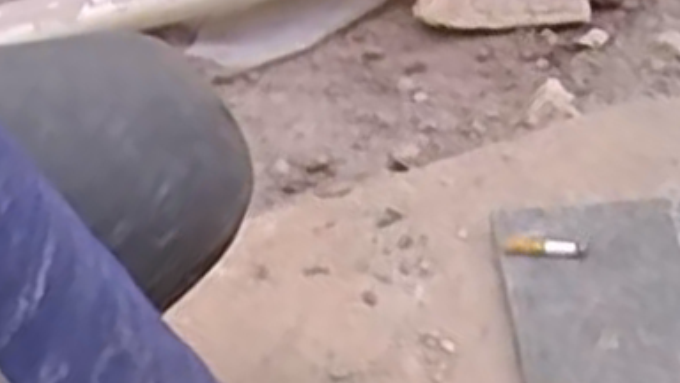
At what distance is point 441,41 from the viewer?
1084 millimetres

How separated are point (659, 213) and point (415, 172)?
181 millimetres

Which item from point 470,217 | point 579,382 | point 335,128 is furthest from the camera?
point 335,128

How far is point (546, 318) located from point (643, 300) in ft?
0.206

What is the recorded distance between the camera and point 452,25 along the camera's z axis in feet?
3.616

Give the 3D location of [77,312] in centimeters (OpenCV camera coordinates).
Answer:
(-6.1, 2.8, 29.4)

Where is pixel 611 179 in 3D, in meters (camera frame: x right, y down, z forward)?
(0.184, -0.008, 0.831)

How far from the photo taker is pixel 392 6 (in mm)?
1153

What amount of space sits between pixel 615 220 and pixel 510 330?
0.109 m

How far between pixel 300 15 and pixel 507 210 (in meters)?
0.407

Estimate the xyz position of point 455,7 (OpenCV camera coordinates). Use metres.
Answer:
(0.104, -0.165, 1.109)

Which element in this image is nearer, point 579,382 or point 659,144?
point 579,382

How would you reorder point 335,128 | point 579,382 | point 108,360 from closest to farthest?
1. point 108,360
2. point 579,382
3. point 335,128

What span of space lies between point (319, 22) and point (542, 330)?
48.9 centimetres

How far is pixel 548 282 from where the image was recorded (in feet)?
2.483

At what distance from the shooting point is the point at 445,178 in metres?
0.866

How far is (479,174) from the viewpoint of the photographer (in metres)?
0.863

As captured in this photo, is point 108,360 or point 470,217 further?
point 470,217

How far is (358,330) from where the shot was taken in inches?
29.53

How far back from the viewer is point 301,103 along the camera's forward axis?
1.014 meters

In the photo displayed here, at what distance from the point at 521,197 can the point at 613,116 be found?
6.39 inches

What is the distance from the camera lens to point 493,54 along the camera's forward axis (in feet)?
3.496
